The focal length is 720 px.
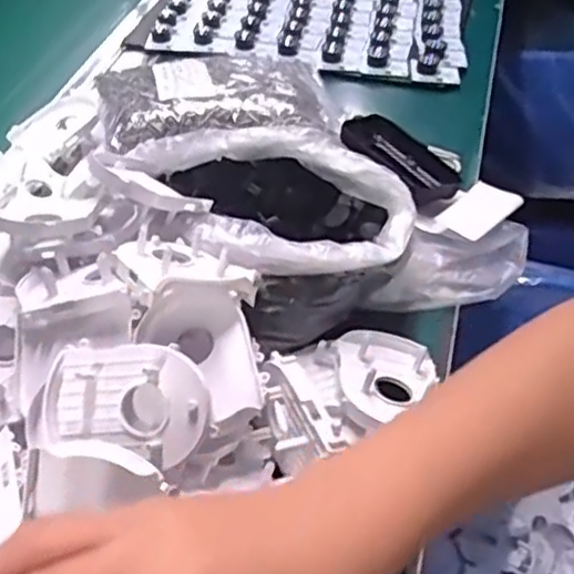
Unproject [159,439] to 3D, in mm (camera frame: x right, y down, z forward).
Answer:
(-65, 77, 360)

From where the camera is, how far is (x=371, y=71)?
0.745 metres

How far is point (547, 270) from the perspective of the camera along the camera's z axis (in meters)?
0.772

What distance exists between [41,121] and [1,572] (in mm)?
515

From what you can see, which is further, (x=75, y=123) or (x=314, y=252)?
(x=75, y=123)

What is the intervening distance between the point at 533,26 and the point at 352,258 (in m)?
0.892

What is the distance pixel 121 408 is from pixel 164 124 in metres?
0.321

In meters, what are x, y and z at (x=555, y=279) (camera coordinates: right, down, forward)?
(0.272, -0.008, 0.776)

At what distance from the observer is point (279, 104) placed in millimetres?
638

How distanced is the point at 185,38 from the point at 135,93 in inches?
7.20

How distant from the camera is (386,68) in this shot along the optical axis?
748 millimetres

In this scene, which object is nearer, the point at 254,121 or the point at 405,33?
the point at 254,121

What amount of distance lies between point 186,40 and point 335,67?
0.166 meters

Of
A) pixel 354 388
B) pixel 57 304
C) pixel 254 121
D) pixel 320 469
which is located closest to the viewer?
pixel 320 469

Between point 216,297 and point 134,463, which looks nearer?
point 134,463

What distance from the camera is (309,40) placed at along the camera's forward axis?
2.564ft

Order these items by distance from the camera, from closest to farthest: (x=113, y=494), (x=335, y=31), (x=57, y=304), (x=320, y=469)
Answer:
(x=320, y=469) → (x=113, y=494) → (x=57, y=304) → (x=335, y=31)

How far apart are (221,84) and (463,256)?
0.874ft

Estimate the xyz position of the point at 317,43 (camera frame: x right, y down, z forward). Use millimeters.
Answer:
(31, -260, 776)

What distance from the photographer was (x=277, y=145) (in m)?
0.539

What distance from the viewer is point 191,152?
1.790ft

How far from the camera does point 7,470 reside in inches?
14.21

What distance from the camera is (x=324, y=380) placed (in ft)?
1.551
